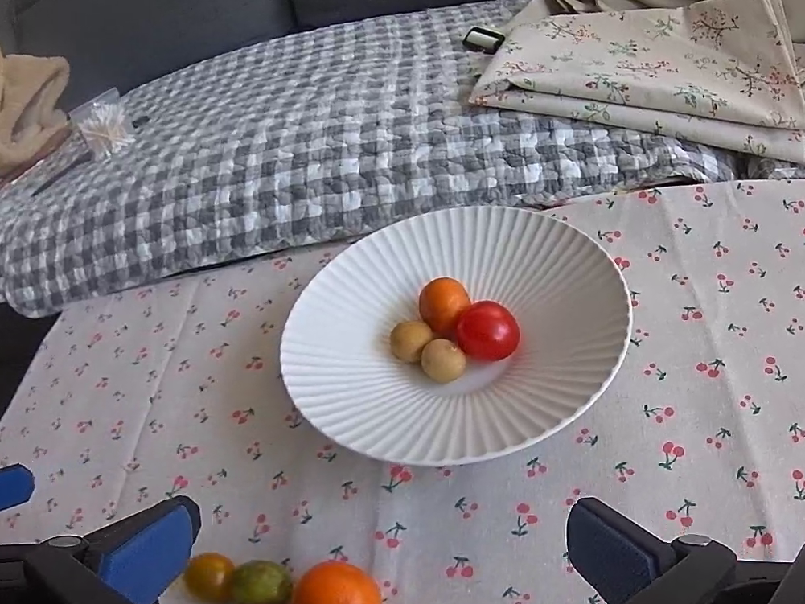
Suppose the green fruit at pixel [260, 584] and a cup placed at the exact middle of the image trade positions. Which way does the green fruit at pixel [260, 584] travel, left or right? right
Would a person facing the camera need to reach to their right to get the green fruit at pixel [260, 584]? yes
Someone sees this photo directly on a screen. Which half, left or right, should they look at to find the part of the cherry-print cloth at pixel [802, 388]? right
